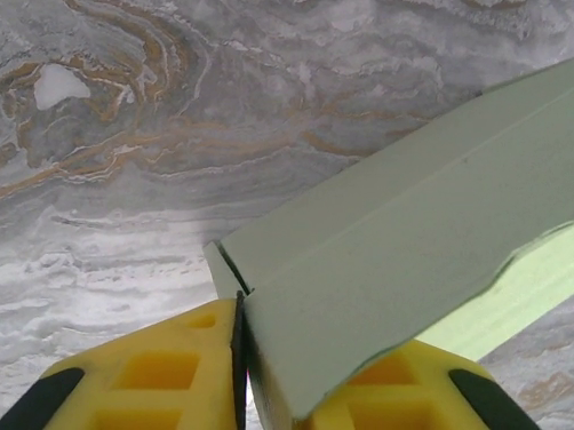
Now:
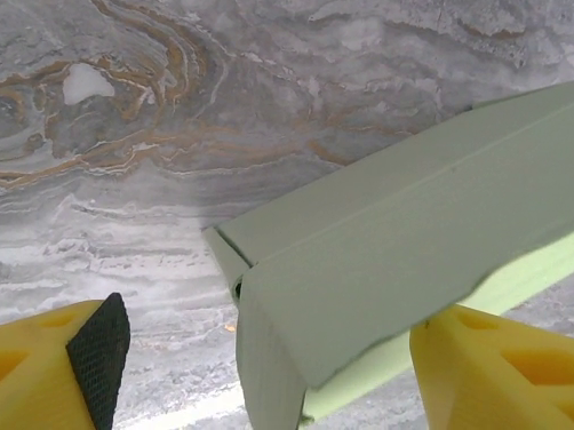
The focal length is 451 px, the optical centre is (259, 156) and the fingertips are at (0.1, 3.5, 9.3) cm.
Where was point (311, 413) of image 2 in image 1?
out of view
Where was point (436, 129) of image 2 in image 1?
[446, 118]
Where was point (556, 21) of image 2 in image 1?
out of view
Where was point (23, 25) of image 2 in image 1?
out of view
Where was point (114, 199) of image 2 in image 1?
[98, 208]
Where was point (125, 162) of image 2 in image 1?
[106, 168]
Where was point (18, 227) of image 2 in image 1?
out of view
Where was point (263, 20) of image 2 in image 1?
[246, 5]
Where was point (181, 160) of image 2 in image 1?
[167, 161]
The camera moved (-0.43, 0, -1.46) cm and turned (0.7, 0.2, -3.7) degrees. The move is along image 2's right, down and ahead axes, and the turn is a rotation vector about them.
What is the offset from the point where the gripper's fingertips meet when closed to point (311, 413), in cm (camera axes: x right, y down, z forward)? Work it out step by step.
In image 1: out of view, so can't triangulate
Depth by eye ≈ 8.7 cm
Right of the camera = (x − centre x) × depth ÷ focal length = (311 − 259) × 8.7 ÷ 451 = 1.0 cm
Down from the camera = (y − centre y) × depth ÷ focal length = (413 − 156) × 8.7 ÷ 451 = 5.0 cm
From the fingertips = (right, down, depth) − fingertips = (1.0, 5.0, 8.7) − (0.1, 3.5, 9.3) = (0.9, 1.5, -0.6) cm
Between the fingers? maybe
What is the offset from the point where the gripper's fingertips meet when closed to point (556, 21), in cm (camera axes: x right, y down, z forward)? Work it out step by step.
In image 1: out of view, so can't triangulate
Depth by eye ≈ 24.5 cm
Right of the camera ≈ 16.4 cm
Down from the camera ≈ -7.5 cm
From the fingertips = (right, down, depth) − fingertips = (16.4, -7.5, 24.5) − (0.1, 3.5, 9.3) = (16.3, -11.0, 15.2) cm
Between the fingers? no
